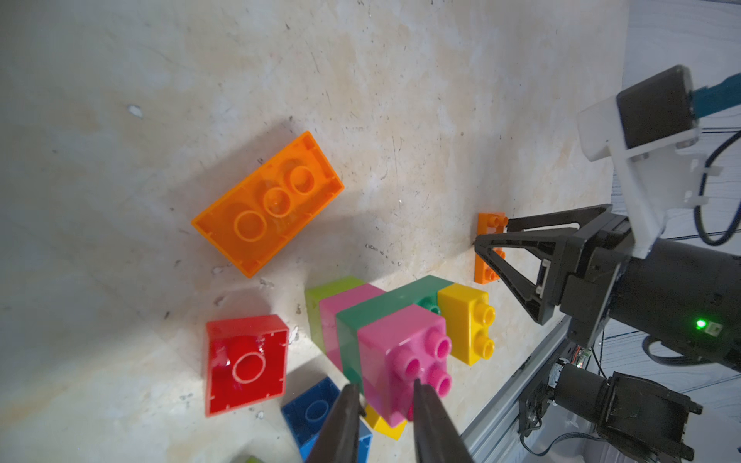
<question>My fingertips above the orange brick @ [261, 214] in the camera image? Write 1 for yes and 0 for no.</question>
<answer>0.</answer>
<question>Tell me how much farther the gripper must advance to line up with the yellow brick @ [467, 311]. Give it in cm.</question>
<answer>The yellow brick @ [467, 311] is 2.9 cm ahead.</answer>
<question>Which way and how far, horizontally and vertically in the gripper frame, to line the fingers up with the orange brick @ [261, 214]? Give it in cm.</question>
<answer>It's 5.3 cm to the left and 4.7 cm up in the gripper's frame.</answer>
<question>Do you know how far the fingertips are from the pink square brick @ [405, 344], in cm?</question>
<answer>It's 2.1 cm.</answer>
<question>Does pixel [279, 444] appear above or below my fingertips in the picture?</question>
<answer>In the picture, pixel [279, 444] is below the fingertips.</answer>
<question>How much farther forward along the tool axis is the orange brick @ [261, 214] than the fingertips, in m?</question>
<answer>Estimated 0.046 m.</answer>
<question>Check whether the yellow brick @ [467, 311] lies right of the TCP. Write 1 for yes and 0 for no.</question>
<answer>1</answer>
